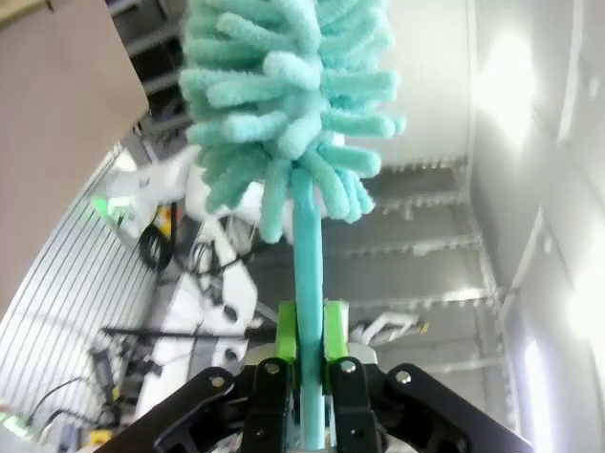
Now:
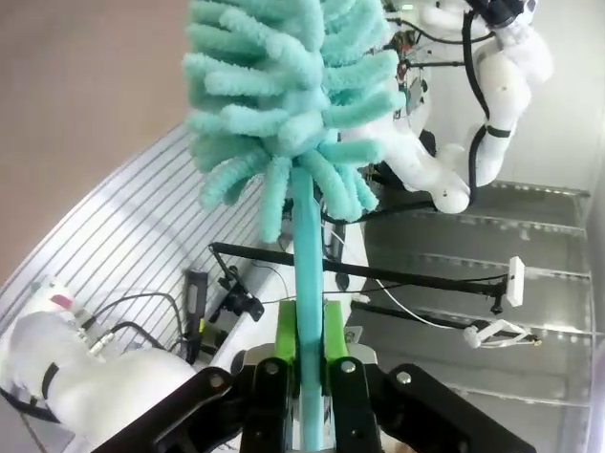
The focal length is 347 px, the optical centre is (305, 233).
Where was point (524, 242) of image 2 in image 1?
[408, 222]
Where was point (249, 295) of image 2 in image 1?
[146, 360]
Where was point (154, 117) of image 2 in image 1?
[26, 247]
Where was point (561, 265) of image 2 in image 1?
[449, 234]
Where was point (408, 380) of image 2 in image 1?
on the gripper
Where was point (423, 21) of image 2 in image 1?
hidden
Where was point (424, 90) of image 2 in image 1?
hidden
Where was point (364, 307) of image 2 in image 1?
[258, 330]
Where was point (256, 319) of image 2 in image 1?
[158, 377]
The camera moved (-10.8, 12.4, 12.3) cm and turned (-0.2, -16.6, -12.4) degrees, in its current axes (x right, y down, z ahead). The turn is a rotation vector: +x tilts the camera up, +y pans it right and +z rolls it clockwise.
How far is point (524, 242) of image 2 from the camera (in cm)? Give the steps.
In image 1: (408, 222)
Lens distortion: too large to triangulate
Estimated depth ~ 282.4 cm
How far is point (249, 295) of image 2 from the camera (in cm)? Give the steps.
In image 1: (146, 360)
Lens distortion: too large to triangulate
Estimated depth ~ 87.7 cm
